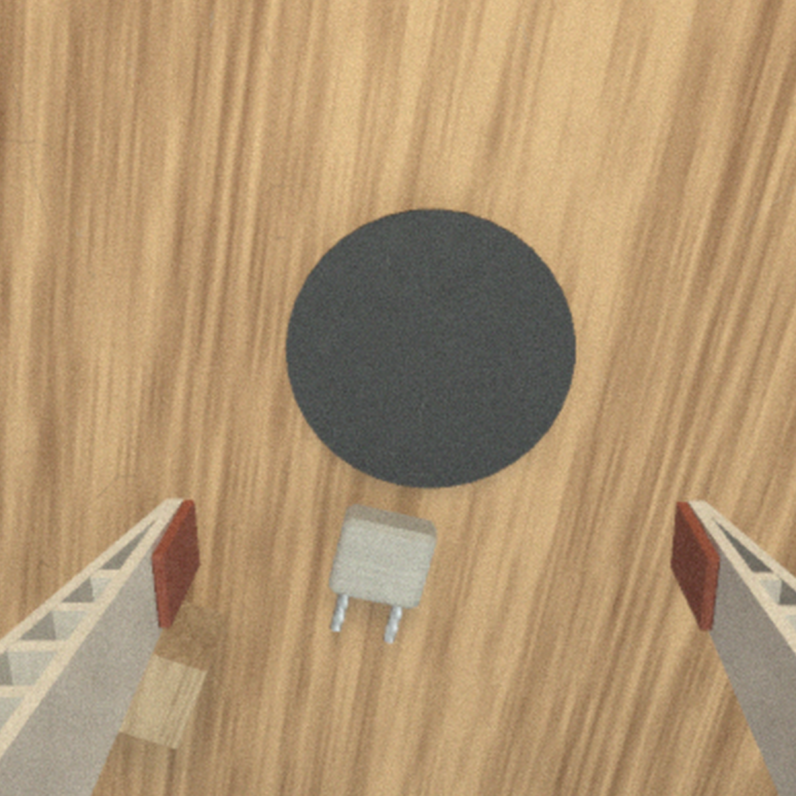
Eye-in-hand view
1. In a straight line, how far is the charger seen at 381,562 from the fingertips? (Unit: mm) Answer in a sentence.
It measures 171 mm.
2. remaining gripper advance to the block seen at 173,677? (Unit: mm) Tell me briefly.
Something like 126 mm.
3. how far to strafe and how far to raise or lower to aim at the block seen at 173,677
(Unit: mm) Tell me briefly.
Roughly 83 mm left and 120 mm down.
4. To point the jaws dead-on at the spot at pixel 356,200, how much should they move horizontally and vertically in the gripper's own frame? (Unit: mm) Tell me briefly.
Approximately 24 mm left and 28 mm up.
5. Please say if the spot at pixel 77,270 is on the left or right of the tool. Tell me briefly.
Looks like left.
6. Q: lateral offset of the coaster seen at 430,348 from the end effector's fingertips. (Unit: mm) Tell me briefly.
About 1 mm left, I think.
